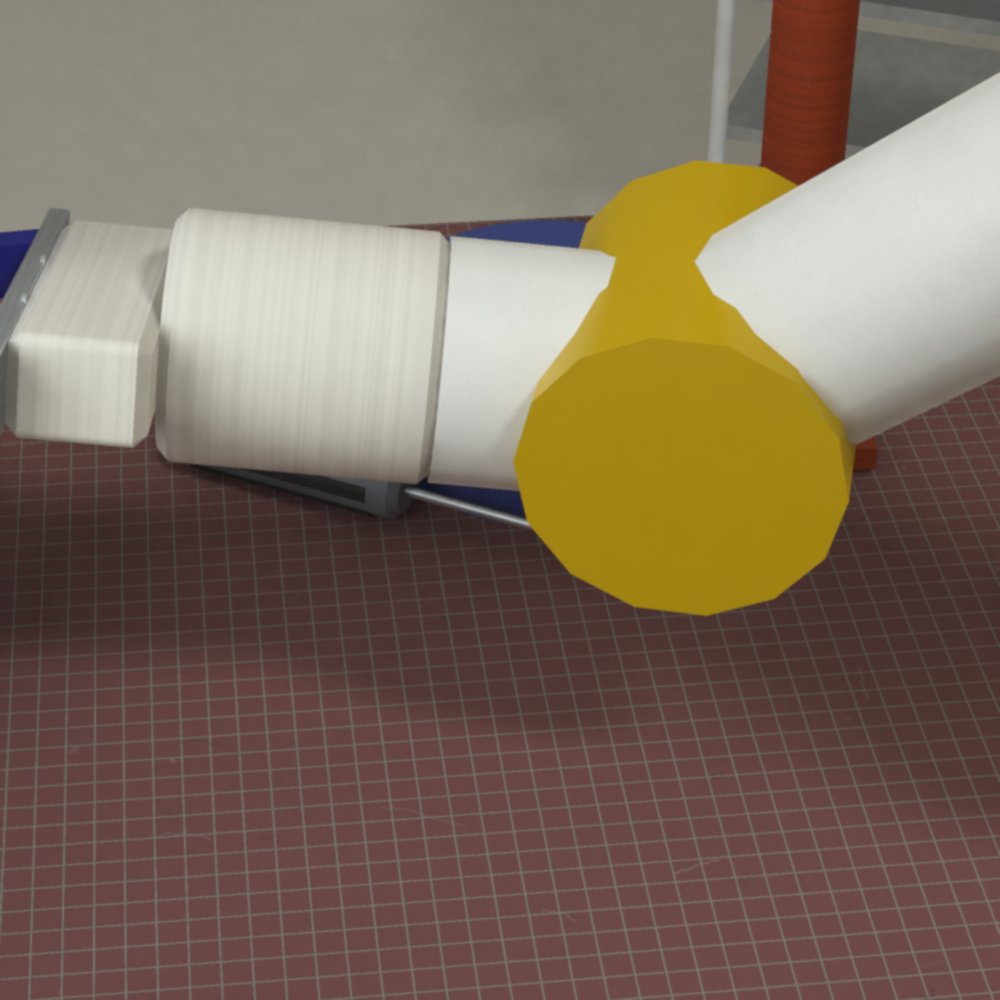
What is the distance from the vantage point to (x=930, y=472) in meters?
0.867

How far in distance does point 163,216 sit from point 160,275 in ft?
6.898

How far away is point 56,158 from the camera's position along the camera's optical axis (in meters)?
2.874

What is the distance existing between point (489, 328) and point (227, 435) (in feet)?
0.238

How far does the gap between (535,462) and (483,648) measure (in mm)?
127

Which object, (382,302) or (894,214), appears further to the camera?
(382,302)

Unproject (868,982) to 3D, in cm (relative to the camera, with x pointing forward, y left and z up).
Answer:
(68.1, -9.4, -12.4)

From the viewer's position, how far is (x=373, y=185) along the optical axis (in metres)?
2.832

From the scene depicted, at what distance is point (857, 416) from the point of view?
2.171 feet

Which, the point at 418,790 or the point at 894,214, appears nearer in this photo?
the point at 894,214

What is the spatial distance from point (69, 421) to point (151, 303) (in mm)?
43

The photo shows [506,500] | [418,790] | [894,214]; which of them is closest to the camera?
[894,214]

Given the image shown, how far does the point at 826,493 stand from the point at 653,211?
0.312 ft

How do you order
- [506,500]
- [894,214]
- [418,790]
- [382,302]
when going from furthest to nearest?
1. [506,500]
2. [418,790]
3. [382,302]
4. [894,214]

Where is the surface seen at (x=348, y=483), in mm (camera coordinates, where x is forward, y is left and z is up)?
(833, 47, 5)

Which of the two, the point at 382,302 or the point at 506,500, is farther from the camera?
the point at 506,500

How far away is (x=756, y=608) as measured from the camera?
0.807 metres

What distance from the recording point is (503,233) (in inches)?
35.22

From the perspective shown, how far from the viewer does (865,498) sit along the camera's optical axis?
33.65 inches

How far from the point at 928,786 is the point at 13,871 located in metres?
0.253

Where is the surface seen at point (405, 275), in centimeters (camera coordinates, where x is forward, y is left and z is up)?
(67.7, 2.4, 5.7)

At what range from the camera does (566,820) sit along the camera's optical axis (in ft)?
2.394

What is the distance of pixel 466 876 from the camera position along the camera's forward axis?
711 millimetres
